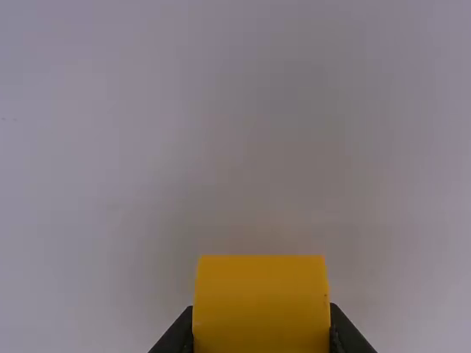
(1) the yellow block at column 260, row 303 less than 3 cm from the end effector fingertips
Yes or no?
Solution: yes
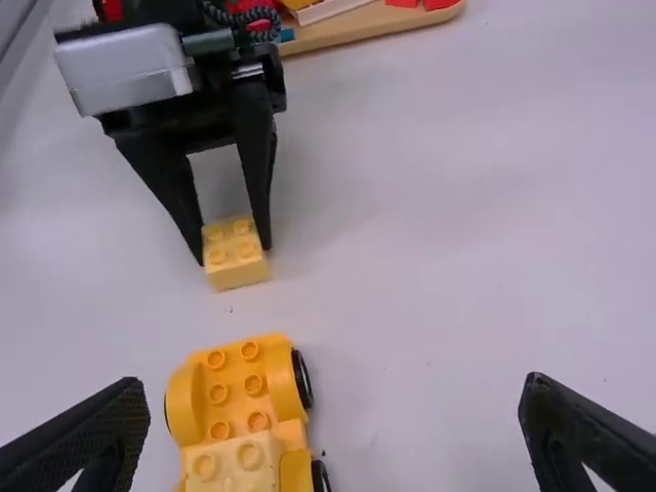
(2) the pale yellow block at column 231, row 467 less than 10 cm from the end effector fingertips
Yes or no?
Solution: yes
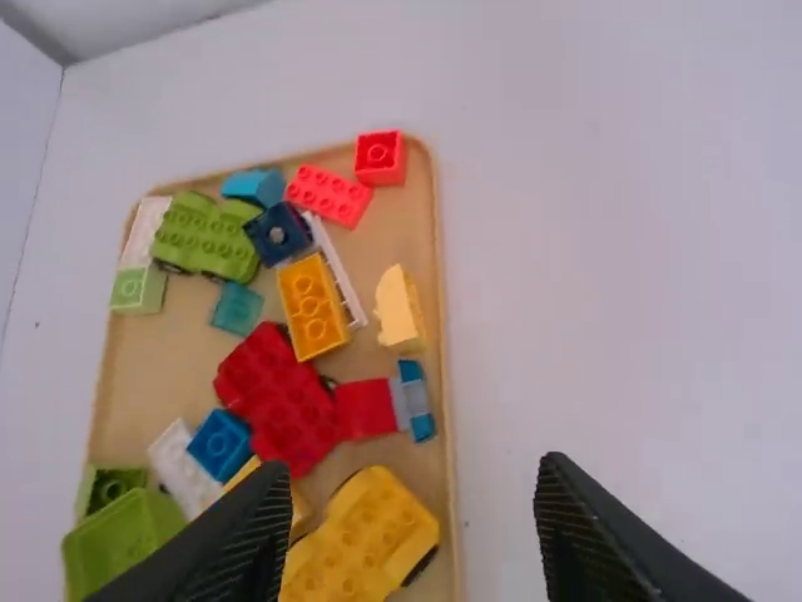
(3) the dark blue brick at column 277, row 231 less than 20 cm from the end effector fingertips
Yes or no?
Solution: no
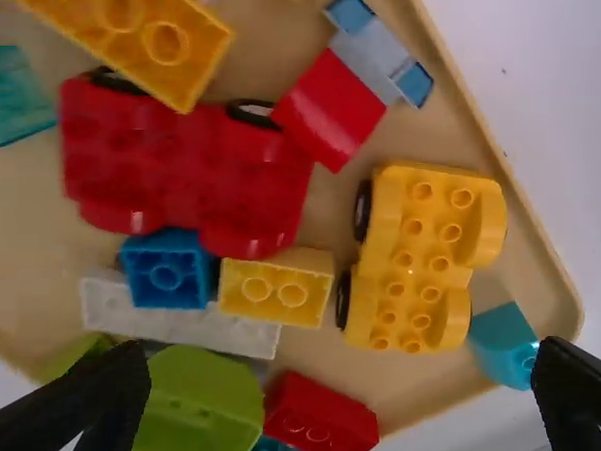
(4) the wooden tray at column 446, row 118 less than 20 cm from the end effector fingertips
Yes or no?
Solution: yes
